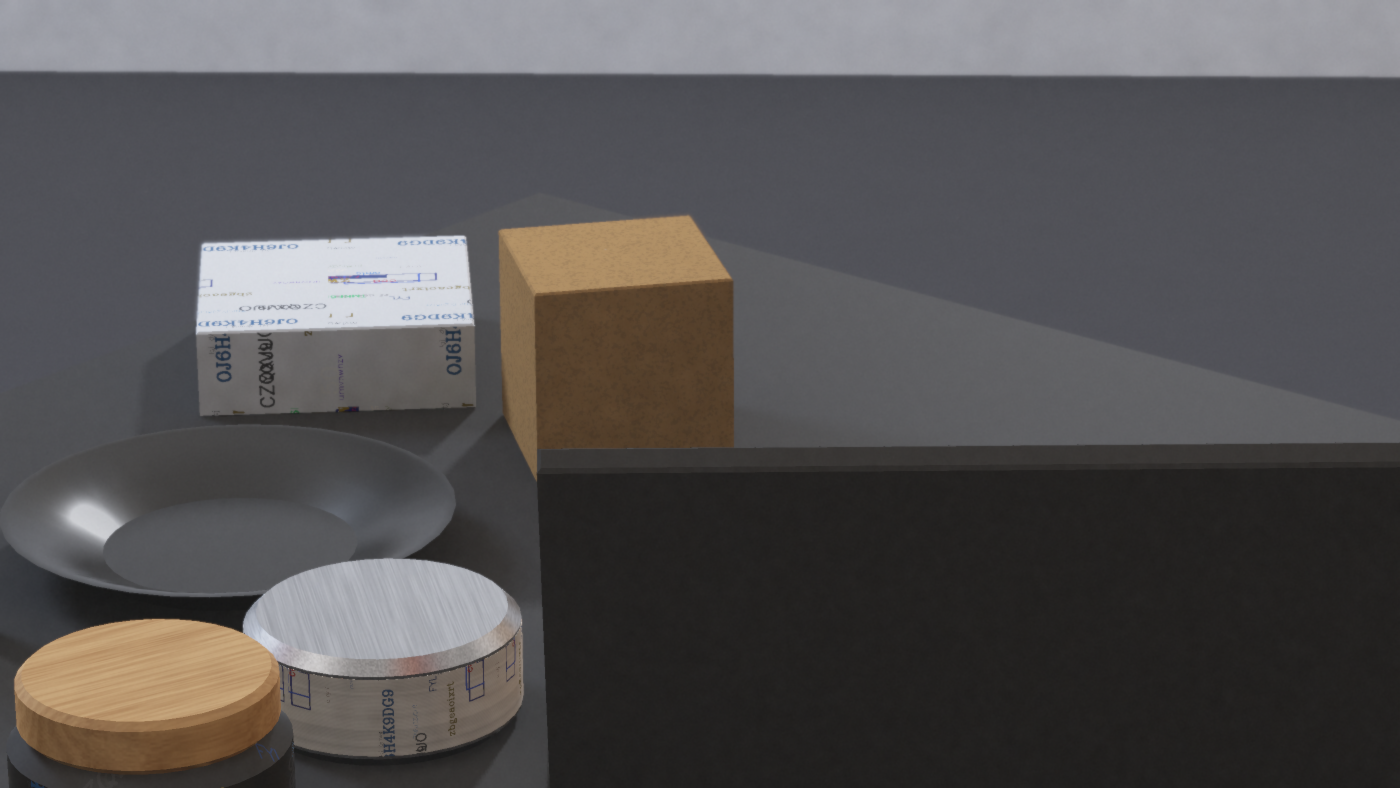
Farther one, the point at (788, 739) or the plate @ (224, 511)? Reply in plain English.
The plate @ (224, 511), by depth.
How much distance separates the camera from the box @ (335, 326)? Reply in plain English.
1.67 meters.
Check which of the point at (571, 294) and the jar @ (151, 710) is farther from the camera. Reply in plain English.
It's the point at (571, 294).
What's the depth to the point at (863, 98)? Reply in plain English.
The point at (863, 98) sits about 4.83 meters away.
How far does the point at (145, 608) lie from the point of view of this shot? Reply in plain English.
It's roughly 1.52 meters from the lens.
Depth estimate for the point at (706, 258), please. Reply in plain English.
1.62 meters, roughly.
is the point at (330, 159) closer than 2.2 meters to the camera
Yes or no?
no
